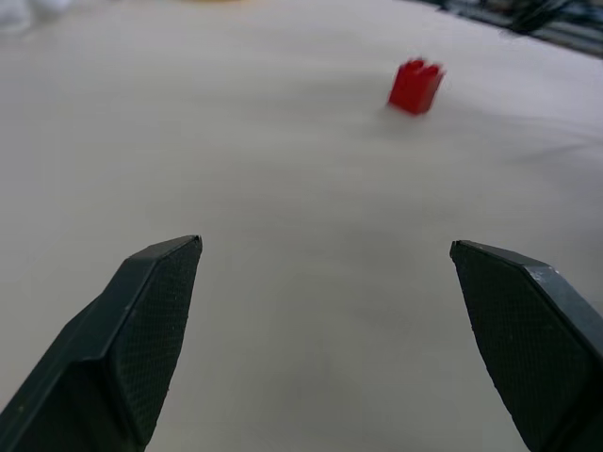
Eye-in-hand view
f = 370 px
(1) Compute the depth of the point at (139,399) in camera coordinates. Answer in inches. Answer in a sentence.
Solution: The z-distance from the camera to the point at (139,399) is 2.5 in.
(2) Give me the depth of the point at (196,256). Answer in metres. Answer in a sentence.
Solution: The point at (196,256) has a depth from the camera of 0.098 m.
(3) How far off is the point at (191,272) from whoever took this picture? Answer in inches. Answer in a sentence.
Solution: Along the camera's viewing axis, the point at (191,272) is 3.8 in out.
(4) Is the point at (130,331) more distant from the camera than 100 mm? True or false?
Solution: false
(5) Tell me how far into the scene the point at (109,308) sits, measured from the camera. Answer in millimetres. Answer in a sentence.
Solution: The estimated depth of the point at (109,308) from the camera is 63 mm.
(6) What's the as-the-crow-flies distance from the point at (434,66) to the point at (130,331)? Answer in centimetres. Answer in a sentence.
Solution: Between the point at (434,66) and the point at (130,331), the distance is 33.7 cm.
